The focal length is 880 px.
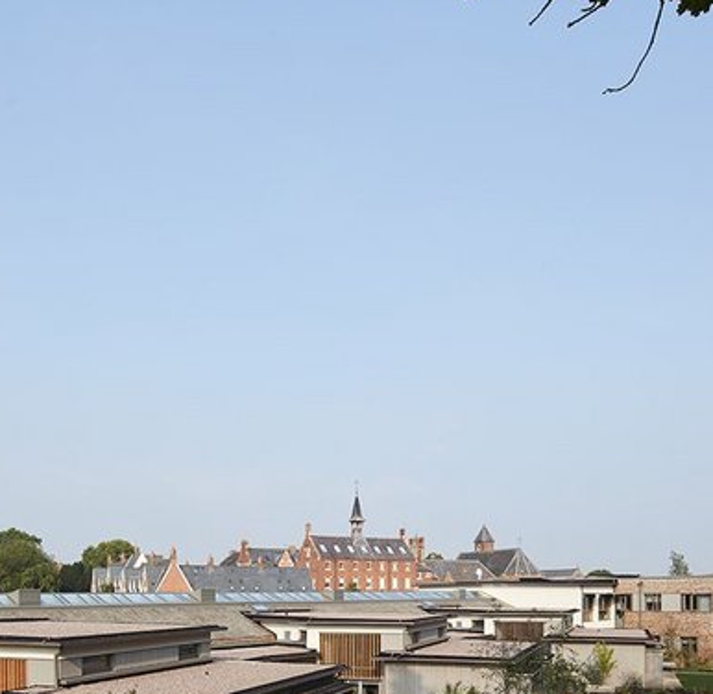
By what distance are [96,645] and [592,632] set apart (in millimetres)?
26925

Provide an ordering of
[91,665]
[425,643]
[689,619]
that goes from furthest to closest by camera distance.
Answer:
[689,619] > [425,643] > [91,665]

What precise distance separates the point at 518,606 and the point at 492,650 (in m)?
18.8

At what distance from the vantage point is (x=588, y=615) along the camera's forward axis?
50.4 metres

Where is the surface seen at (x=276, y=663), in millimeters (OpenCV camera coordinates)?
(-2681, 10565, 28412)

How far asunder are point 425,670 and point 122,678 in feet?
43.7

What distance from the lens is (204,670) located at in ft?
83.7

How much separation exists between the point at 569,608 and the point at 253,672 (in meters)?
29.1

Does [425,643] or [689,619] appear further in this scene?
[689,619]

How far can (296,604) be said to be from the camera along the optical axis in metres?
45.2

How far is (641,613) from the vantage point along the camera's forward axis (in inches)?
2183

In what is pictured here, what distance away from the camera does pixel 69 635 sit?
23.0 meters

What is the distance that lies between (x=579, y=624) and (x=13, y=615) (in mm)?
30148

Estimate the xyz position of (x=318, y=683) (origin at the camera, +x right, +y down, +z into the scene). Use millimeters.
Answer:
(-1168, 10310, 26056)

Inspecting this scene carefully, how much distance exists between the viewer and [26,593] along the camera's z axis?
124 ft

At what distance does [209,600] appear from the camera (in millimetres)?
42774

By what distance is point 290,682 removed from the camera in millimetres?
24454

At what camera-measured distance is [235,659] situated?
96.4 ft

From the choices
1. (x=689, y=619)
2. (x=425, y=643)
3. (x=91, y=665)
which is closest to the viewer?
(x=91, y=665)

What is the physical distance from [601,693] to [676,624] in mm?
17277

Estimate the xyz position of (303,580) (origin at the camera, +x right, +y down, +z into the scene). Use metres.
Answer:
(-4.45, 19.71, 72.17)

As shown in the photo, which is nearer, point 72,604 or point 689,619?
point 72,604
